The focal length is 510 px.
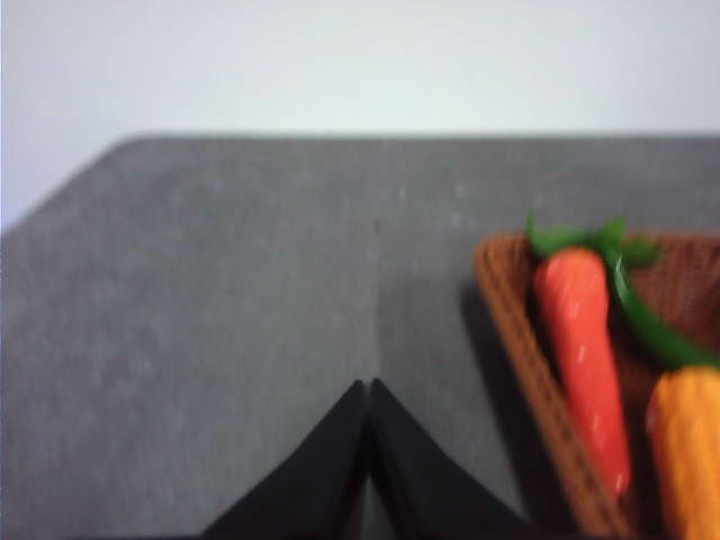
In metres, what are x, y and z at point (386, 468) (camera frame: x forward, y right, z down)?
(0.088, 0.002, 0.034)

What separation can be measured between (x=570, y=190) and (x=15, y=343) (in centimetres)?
52.2

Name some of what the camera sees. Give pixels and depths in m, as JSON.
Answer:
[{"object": "basket", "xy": [528, 372], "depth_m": 0.232}]

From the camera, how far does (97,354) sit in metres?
0.331

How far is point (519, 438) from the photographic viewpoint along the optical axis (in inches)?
10.99

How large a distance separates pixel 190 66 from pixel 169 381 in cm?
50.3

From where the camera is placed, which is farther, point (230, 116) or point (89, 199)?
point (230, 116)

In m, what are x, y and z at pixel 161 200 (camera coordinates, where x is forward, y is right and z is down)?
(0.527, -0.219, -0.070)

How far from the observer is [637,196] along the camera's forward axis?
551 mm

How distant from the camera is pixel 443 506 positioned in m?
0.074

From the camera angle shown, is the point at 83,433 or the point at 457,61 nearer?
the point at 83,433

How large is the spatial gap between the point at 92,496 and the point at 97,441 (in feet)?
0.115

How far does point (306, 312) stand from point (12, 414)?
183 millimetres

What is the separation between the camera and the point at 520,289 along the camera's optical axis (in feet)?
1.107

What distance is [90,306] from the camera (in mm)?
375

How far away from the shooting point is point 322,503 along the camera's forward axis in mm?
75

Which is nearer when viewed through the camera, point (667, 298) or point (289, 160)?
point (667, 298)

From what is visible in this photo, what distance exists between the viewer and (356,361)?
0.330m
